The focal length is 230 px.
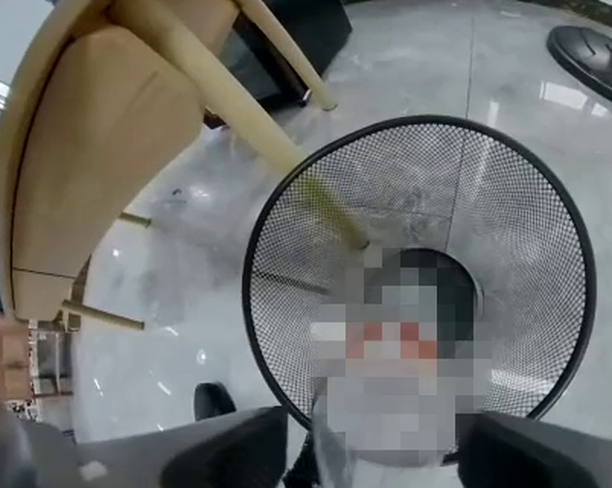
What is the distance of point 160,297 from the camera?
739 mm

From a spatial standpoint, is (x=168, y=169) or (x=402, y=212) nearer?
(x=402, y=212)

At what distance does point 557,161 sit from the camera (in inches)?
11.45

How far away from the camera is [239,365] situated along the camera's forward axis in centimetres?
49.7

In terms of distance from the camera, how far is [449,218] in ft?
1.228

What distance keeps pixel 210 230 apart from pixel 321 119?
1.388 feet

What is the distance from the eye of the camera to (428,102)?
472 millimetres

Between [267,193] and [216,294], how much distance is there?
0.282 meters

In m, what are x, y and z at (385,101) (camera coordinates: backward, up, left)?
(-0.530, 0.365, -0.177)

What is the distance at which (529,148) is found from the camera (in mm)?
329

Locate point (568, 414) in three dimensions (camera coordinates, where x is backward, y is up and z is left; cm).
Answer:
(-14.8, -26.2, -42.4)

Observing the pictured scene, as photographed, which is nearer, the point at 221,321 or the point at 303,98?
the point at 221,321

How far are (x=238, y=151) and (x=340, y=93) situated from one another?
0.341m

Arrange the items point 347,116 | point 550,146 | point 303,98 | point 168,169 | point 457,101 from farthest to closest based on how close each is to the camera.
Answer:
point 168,169
point 303,98
point 347,116
point 457,101
point 550,146

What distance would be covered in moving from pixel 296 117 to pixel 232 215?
0.323 metres

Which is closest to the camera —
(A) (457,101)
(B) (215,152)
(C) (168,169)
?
(A) (457,101)

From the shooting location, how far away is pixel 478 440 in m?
0.040

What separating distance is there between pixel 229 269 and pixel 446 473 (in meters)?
0.653

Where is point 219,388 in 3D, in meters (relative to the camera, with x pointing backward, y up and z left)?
(-0.508, -0.345, 0.234)

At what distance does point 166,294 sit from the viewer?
28.43 inches

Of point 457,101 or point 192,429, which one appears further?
point 457,101

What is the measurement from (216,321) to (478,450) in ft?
2.015

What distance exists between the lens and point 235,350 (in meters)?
0.514
